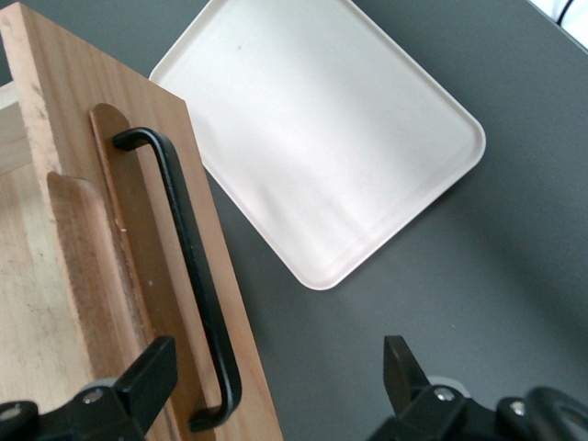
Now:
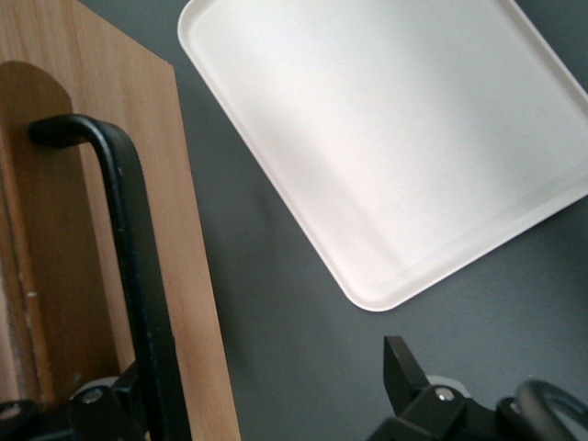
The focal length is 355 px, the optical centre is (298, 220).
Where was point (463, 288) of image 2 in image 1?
[389, 262]
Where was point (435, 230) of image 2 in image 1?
[359, 217]
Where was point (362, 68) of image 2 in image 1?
[288, 98]
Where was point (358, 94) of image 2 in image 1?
[288, 118]
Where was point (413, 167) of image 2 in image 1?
[336, 170]
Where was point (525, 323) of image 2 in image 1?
[441, 284]
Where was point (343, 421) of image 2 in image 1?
[310, 387]
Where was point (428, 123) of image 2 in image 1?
[343, 134]
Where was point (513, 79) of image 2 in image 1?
[400, 92]
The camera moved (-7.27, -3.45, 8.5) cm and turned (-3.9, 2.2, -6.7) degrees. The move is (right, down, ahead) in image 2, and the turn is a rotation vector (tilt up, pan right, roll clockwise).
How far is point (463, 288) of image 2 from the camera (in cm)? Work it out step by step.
Match in image 1: (389, 262)
Lens distortion: small
With the camera's turn undone = (389, 262) rotated by (3.9, -2.2, 6.7) degrees = (370, 247)
Shift in x = 370 - 463 = -93 px
Pixels from centre = 370 - 298 = 72 px
Depth = (focal length · move right - pixels from centre · move ahead) / shift = (355 · (-7.27) - 72 · 8.5) / (-93) = (-2580.85 - 612) / (-93) = -3192.85 / (-93) = 34.3 cm
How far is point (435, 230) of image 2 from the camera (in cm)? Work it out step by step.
Match in image 1: (359, 217)
Lens distortion: small
With the camera's turn undone = (359, 217) rotated by (3.9, -2.2, 6.7) degrees = (347, 199)
Shift in x = 347 - 435 = -88 px
Pixels from centre = 347 - 298 = 49 px
Depth = (focal length · move right - pixels from centre · move ahead) / shift = (355 · (-7.27) - 49 · 8.5) / (-88) = (-2580.85 - 416.5) / (-88) = -2997.35 / (-88) = 34.1 cm
